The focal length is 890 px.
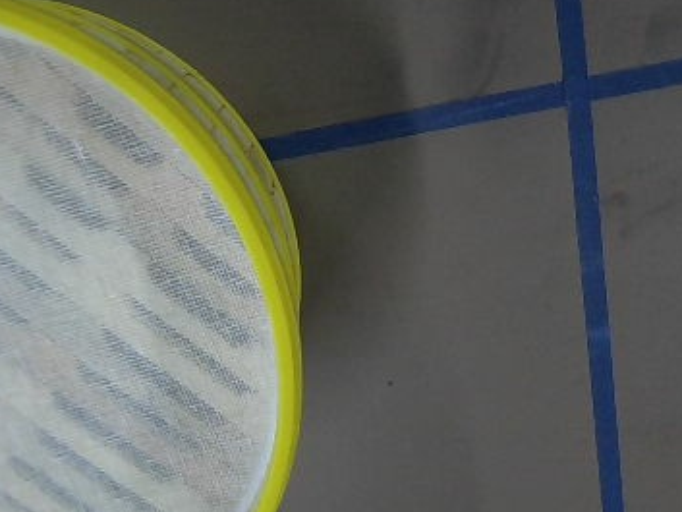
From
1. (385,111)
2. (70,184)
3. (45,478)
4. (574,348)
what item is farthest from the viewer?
(574,348)

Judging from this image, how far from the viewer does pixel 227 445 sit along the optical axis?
297 mm

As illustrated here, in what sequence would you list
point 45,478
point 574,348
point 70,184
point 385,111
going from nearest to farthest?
point 70,184
point 45,478
point 385,111
point 574,348

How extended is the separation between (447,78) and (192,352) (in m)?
0.154

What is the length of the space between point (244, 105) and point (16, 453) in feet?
0.519

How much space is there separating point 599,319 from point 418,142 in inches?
4.38

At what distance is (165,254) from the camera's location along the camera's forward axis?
0.923 feet

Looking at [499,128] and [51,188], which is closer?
[51,188]

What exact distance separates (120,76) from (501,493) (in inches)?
10.51

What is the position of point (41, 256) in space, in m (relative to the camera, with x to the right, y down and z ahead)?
(-0.095, 0.000, 0.280)

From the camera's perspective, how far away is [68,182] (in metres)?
0.274

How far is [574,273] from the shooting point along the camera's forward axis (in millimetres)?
383

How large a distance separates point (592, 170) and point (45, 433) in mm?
237

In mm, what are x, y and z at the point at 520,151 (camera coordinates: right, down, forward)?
(73, -42, 369)

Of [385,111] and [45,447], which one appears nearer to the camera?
[45,447]

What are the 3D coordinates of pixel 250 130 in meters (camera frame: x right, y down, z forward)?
(-0.036, -0.049, 0.353)

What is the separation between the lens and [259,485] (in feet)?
0.936

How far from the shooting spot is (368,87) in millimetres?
359

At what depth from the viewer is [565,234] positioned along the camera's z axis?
379mm

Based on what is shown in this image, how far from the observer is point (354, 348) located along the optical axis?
0.385m

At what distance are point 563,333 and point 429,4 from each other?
0.489ft

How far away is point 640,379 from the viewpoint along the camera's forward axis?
396mm

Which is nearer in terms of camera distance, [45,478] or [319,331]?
[45,478]
